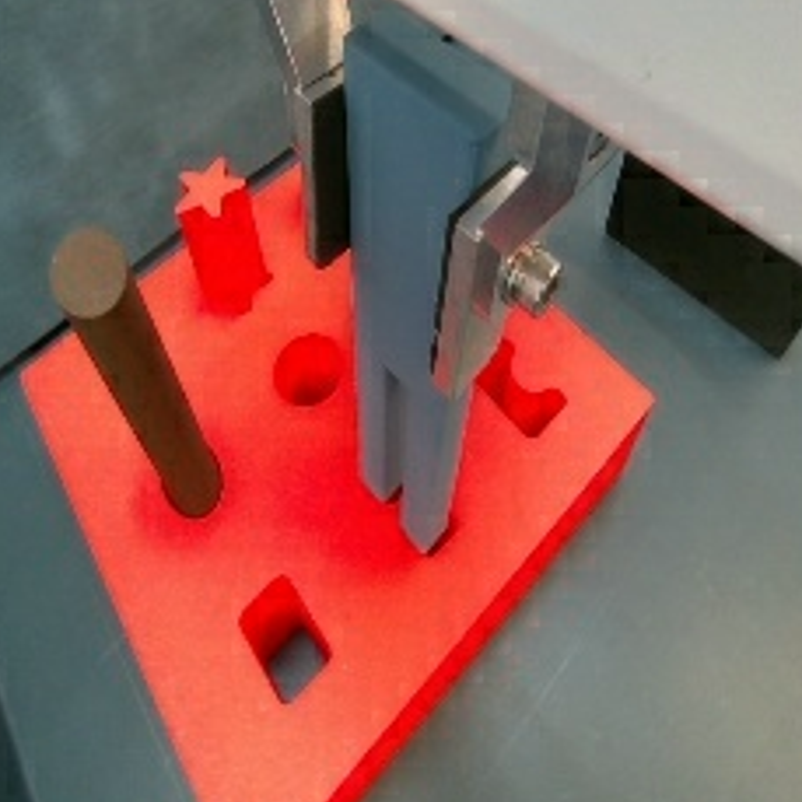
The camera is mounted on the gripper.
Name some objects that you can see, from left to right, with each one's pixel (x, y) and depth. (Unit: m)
brown cylindrical rod: [89, 278], 0.172 m
red star-shaped peg: [215, 211], 0.261 m

